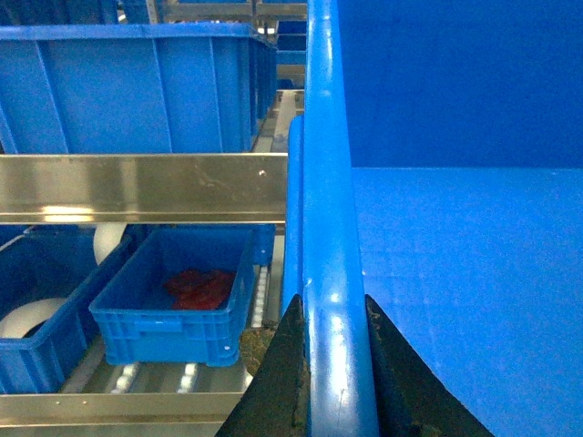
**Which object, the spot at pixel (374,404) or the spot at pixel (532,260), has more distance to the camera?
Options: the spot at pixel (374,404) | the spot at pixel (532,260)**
the spot at pixel (532,260)

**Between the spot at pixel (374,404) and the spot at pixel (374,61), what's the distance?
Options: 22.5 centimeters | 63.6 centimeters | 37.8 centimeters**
22.5 centimeters

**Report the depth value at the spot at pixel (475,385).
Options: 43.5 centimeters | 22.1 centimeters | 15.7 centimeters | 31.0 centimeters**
22.1 centimeters

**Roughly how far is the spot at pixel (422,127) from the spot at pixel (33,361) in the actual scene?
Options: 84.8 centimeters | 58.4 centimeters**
84.8 centimeters

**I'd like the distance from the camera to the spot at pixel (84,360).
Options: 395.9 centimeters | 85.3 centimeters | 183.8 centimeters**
85.3 centimeters

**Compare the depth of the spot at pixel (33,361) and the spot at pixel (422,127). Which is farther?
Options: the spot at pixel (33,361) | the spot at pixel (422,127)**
the spot at pixel (33,361)

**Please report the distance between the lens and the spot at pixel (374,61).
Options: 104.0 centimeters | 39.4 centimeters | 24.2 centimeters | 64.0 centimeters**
24.2 centimeters

